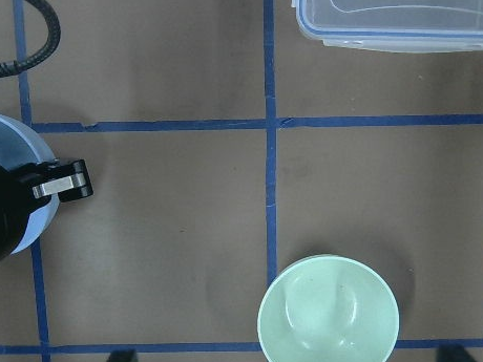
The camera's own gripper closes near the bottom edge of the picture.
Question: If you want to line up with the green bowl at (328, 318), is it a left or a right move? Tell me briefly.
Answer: The green bowl? right.

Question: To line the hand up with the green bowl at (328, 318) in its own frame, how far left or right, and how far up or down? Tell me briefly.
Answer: It's 7.2 centimetres right and 12.5 centimetres down.

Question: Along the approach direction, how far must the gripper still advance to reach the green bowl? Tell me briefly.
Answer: The green bowl: 34.5 centimetres.

